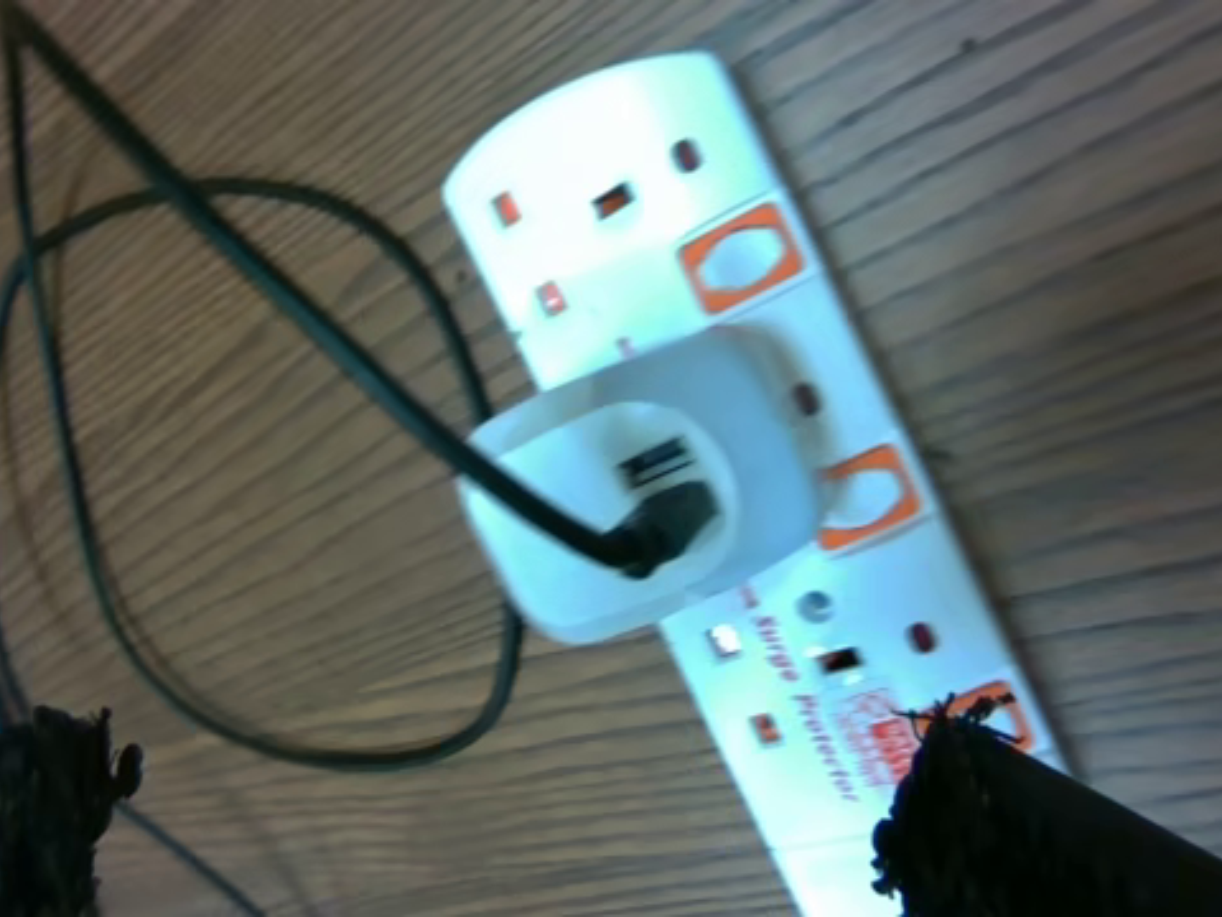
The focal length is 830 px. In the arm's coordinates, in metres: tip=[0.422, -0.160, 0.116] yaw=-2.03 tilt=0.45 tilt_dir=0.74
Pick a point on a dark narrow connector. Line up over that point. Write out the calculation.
Dark narrow connector: at (670, 513)
Going straight down, the gripper lands at: (656, 563)
Offset right in the picture ≈ 0.004 m
Offset up in the picture ≈ 0.013 m
Picture right, in the arm's axes = (cos(yaw), sin(yaw)) = (cos(-2.03), sin(-2.03)) = (-0.443, -0.896)
Picture up, in the arm's axes = (-sin(yaw), cos(yaw)) = (0.896, -0.443)
Move = offset right * picture right + offset up * picture up = 0.004 * (-0.443, -0.896) + 0.013 * (0.896, -0.443) = (0.010, -0.009) m
New position = tip + move = (0.422, -0.160) + (0.010, -0.009) = (0.432, -0.169) m
Length of the move = sqrt(0.010^2 + (-0.009)^2) = 0.013 m
Lined up before moving (within 0.02 m)? 0.013 < 0.02, so yes
